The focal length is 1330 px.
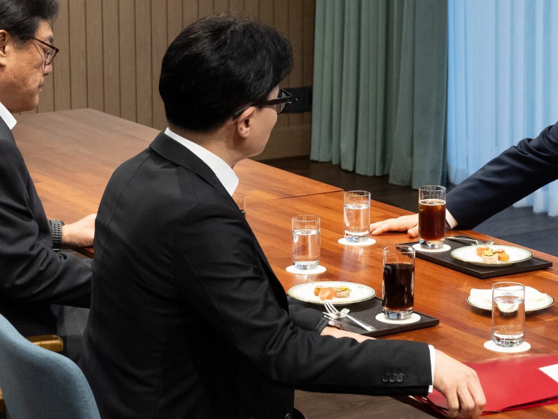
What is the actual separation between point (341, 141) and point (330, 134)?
0.22 metres

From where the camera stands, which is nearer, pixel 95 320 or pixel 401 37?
pixel 95 320

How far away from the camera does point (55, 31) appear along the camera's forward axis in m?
7.26

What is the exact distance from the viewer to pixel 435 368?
2.20 meters

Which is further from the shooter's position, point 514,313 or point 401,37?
point 401,37

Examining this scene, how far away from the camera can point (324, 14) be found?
8031 mm

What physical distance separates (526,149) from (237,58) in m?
1.45

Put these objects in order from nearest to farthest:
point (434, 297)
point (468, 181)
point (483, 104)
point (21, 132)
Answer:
point (434, 297)
point (468, 181)
point (21, 132)
point (483, 104)

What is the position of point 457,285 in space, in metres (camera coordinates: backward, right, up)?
(-2.92, 0.39, -0.17)

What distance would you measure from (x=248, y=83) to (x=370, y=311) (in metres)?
0.63

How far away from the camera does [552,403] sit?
7.35 ft

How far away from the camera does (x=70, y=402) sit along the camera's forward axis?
7.05 ft

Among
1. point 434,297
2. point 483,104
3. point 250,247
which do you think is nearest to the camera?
point 250,247

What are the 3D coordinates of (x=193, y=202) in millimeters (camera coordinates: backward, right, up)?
(-2199, -140, 12)

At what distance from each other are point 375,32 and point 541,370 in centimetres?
544

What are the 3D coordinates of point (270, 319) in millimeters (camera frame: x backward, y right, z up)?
(-2196, -14, -183)

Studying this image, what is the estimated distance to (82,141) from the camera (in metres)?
4.60

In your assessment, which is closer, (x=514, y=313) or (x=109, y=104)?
(x=514, y=313)

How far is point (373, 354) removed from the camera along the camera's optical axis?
7.28ft

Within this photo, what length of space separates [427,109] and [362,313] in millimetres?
4822

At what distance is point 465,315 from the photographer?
271 centimetres

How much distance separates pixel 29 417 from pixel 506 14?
17.1ft

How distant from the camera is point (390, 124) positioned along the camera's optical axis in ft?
25.3
